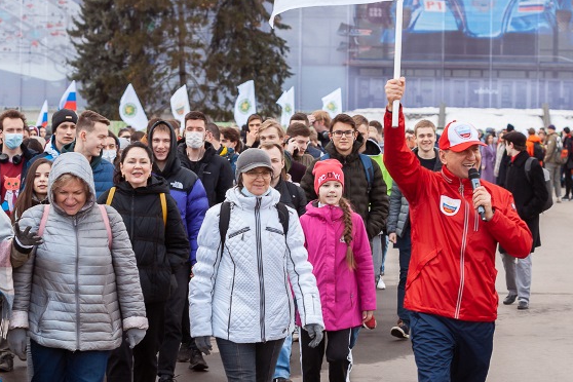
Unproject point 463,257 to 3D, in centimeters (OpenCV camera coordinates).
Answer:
(83, 31, 637)

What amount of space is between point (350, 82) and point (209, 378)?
54.9m

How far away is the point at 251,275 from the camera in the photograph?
6.81m

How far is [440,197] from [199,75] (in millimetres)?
48269

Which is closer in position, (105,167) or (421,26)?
(105,167)

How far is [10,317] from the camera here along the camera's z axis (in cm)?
658

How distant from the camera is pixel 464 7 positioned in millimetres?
65583

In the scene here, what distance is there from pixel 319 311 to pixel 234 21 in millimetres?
45917

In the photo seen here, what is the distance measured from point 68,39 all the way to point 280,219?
61.1 metres

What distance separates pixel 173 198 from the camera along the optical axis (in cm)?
856

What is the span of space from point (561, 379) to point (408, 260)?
278 cm

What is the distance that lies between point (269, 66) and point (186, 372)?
43844 mm

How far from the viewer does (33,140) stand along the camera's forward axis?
9.75 meters

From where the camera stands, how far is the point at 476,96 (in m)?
65.3

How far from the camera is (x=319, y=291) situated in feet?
26.5

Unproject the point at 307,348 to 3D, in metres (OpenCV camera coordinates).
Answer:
(0.12, 0.93, 8.08)

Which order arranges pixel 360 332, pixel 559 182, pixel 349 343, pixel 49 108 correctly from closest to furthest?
pixel 349 343
pixel 360 332
pixel 559 182
pixel 49 108

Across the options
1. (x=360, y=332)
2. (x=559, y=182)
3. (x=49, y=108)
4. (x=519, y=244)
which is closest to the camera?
(x=519, y=244)

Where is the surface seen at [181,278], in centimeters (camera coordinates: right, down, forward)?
(-68, 57, 894)

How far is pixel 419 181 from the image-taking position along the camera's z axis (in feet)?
21.0

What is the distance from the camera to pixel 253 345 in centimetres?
678

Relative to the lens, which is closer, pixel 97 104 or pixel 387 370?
pixel 387 370
